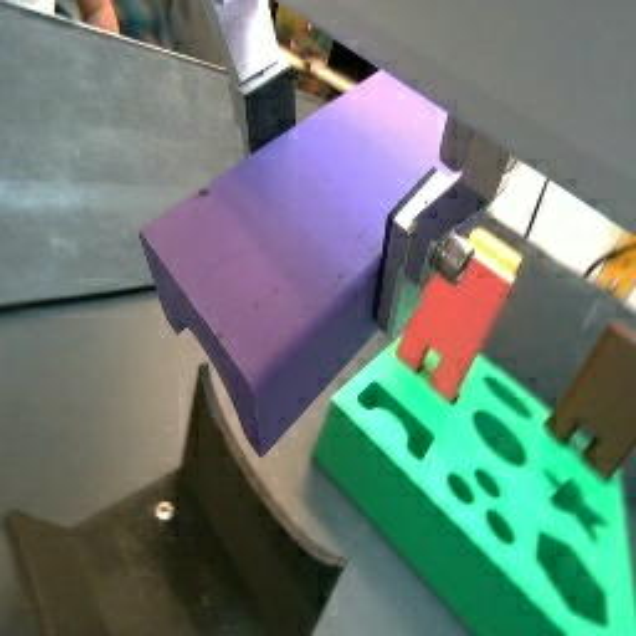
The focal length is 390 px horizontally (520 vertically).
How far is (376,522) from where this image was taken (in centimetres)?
29.9

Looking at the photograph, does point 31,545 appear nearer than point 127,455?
Yes

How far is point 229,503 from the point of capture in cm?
23.0

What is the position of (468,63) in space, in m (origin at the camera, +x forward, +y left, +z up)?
(0.063, -0.026, 0.031)

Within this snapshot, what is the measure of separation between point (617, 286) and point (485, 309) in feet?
0.975

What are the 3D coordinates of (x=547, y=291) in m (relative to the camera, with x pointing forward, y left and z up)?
(0.488, -0.301, 0.025)

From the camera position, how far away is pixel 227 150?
0.492m

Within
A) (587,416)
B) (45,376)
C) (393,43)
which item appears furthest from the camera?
(587,416)

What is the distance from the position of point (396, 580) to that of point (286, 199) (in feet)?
0.787

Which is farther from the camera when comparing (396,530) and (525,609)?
(396,530)

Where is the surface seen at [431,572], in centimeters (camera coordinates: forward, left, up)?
(27.9, -8.7, -13.9)

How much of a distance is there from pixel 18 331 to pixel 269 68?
28.3 centimetres

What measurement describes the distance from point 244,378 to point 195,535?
0.586 ft

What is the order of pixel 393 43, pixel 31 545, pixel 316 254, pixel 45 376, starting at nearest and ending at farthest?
pixel 393 43 → pixel 316 254 → pixel 31 545 → pixel 45 376

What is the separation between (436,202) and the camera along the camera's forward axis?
9.9 centimetres

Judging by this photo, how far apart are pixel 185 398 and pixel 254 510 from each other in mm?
130

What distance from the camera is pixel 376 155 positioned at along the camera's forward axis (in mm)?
130

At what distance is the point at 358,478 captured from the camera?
30.1 cm

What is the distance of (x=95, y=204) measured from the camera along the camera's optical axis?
1.198 ft

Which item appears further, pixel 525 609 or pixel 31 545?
pixel 525 609

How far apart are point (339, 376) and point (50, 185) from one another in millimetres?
304

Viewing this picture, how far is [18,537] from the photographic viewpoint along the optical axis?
174 mm

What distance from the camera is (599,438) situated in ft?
1.196
